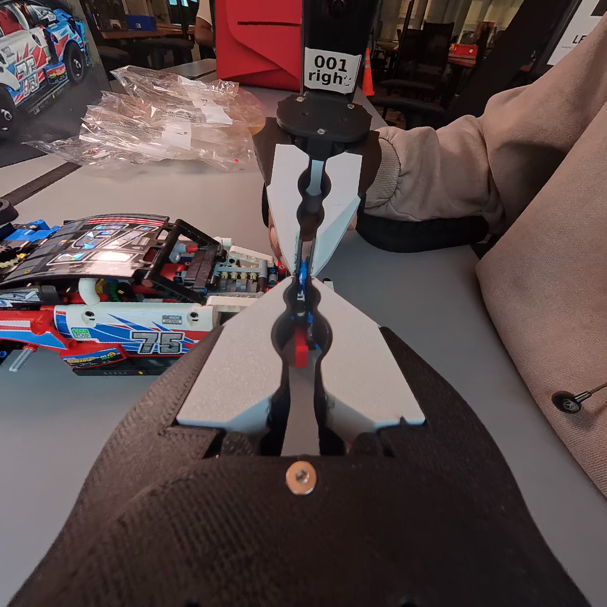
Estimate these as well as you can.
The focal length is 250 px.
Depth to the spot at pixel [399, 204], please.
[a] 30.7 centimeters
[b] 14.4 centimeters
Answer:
[a]
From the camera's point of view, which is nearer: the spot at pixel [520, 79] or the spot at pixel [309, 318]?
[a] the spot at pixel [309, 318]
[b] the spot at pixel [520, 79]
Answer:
[a]
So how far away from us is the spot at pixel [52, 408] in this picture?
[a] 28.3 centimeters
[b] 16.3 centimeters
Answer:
[b]
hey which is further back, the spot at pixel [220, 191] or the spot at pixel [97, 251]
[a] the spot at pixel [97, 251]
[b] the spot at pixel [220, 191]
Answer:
[b]
